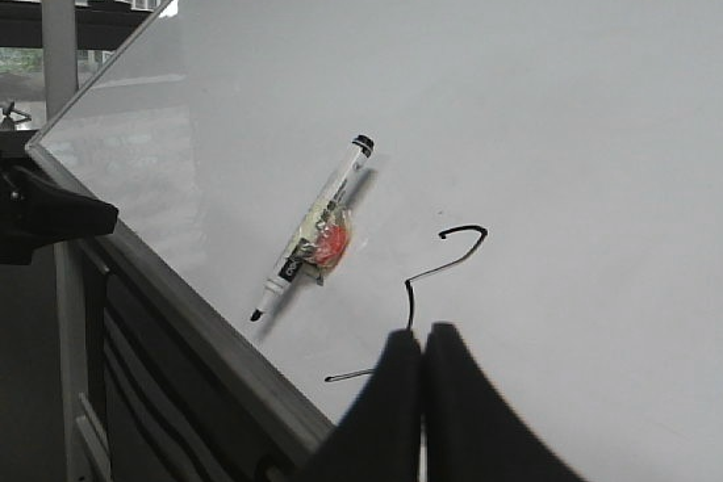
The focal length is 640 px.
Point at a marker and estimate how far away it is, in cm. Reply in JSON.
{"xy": [334, 192], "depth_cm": 41.7}
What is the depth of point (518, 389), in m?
0.303
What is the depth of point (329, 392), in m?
0.358
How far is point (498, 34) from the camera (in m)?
0.463
